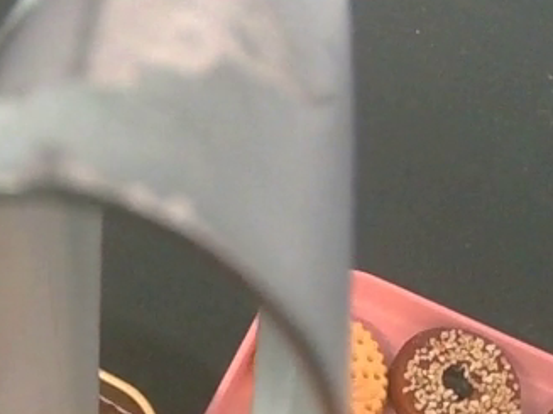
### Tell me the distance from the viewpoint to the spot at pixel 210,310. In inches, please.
Its depth is about 12 in.

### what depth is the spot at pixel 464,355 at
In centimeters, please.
The depth is 28 cm.

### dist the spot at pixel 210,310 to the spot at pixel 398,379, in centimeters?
Roughly 7 cm.

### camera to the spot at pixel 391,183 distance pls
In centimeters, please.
Roughly 34 cm from the viewpoint.

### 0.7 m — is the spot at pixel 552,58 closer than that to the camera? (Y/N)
Y

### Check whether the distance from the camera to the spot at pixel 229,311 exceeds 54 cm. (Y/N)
N

